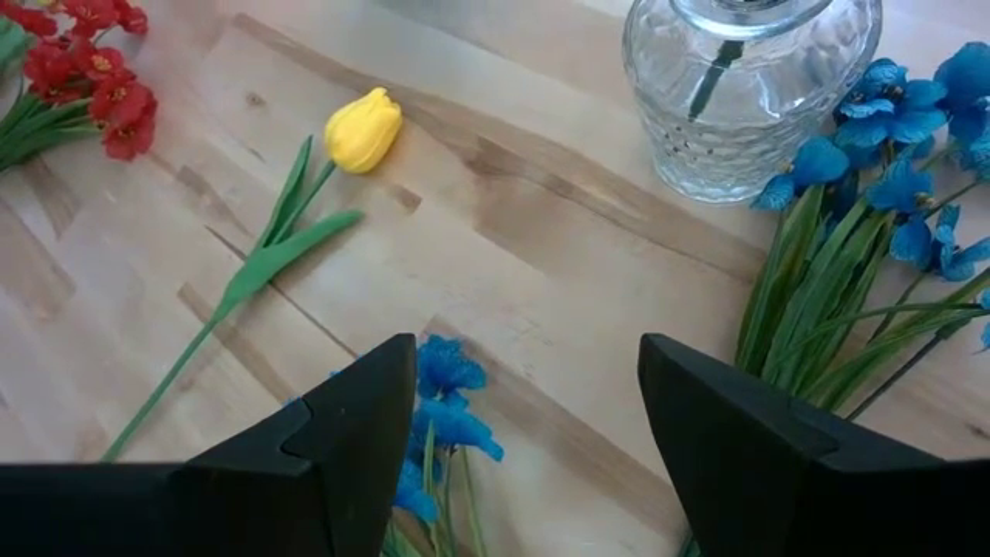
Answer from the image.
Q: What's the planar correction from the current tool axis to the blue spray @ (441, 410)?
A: Move 3.1 cm to the left and 6.0 cm down.
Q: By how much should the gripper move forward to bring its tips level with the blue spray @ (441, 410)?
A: Roughly 6.6 cm.
